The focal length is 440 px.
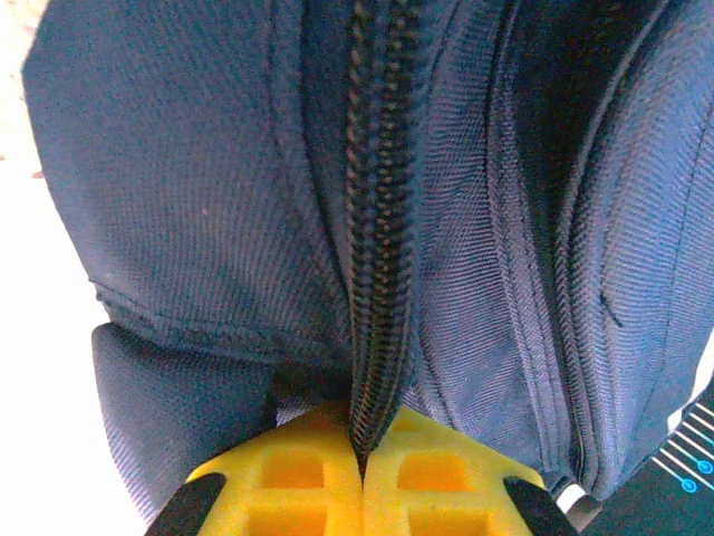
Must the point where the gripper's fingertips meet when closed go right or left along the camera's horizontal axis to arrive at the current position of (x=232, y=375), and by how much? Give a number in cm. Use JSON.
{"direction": "left", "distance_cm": 2.3}

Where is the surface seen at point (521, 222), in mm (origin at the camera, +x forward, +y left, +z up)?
(85, -32, 9)

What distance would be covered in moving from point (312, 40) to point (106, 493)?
144 millimetres

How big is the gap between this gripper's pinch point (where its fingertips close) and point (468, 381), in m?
0.03

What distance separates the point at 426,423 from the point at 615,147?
0.189 ft

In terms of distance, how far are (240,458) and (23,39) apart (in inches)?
3.11

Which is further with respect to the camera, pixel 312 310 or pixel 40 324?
pixel 40 324

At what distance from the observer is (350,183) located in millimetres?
60

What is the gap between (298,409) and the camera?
0.09 m

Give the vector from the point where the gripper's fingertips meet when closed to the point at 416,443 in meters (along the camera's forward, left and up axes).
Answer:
(-0.021, -0.009, 0.005)

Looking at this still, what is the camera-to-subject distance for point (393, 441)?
7.3 centimetres

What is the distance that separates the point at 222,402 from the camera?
7.3cm

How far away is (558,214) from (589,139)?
1.5cm

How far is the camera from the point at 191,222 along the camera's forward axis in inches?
2.52

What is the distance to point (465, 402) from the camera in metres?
0.10

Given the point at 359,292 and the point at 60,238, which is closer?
the point at 359,292

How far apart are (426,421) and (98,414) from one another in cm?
9.2

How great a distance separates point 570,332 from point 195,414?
0.259 feet

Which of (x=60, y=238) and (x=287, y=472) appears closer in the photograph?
(x=287, y=472)

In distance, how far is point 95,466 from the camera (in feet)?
0.41

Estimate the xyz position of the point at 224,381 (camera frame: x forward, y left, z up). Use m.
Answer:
(0.074, 0.023, -0.019)

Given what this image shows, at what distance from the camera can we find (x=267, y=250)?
0.07 m

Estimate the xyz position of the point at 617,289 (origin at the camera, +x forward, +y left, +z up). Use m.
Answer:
(0.090, -0.054, -0.005)

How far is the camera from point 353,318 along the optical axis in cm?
6.9
